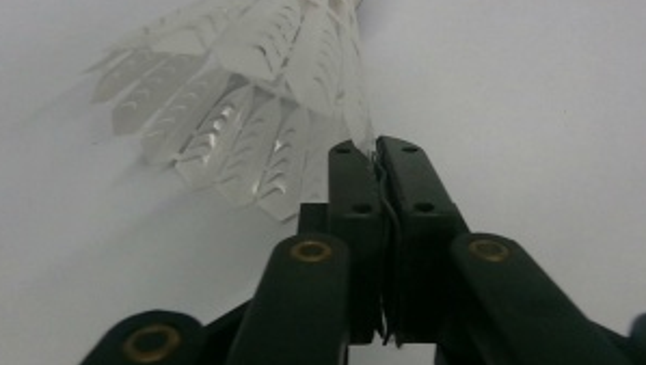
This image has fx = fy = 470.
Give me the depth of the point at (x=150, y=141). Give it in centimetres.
12.5 cm.
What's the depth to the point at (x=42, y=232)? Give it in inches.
4.9 in.
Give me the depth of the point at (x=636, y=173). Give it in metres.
Approximately 0.151 m.
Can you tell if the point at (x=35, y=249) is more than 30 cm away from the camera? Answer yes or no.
No
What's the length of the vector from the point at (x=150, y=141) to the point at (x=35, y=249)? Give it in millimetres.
About 41 mm.
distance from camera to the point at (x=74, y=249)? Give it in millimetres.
I'd say 125 mm.
